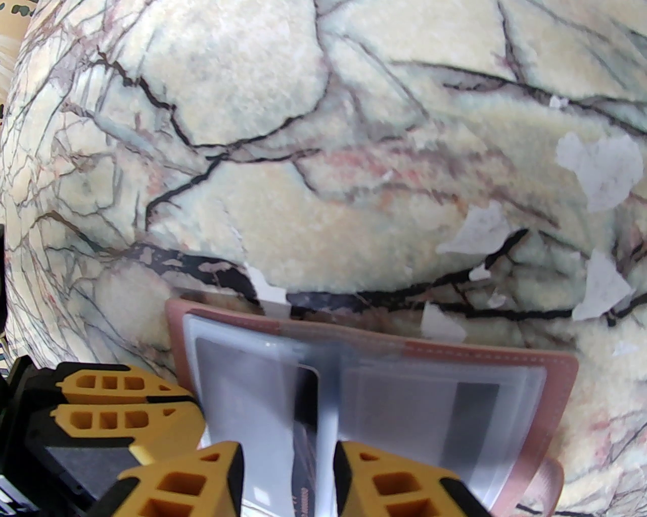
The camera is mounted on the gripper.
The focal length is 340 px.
Q: would the dark credit card at (305, 404) travel farther from the camera or closer to it on its way to the card holder at (555, 375)?
A: Closer
Q: Someone wants to drag the card holder at (555, 375) to the dark credit card at (305, 404). Do they drag it right or left in the picture?
A: Left
Q: which way vertically in the image should the gripper go to back away from the card holder at (555, 375), down or up?
A: Down
